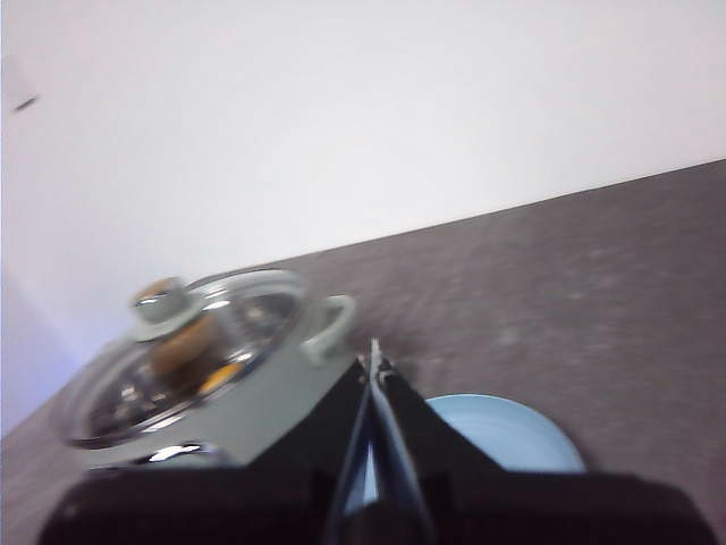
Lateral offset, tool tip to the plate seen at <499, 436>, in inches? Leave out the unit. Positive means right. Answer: +3.8
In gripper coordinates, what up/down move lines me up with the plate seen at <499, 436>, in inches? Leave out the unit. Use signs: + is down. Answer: +7.3
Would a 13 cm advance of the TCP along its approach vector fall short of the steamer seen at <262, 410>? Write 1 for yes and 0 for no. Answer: 1
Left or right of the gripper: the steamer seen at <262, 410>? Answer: left
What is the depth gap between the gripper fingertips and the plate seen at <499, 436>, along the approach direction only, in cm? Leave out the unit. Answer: 20.2
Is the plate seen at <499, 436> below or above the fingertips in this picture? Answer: below
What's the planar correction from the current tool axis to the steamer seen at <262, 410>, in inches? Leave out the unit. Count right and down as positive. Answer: [-3.1, +6.1]
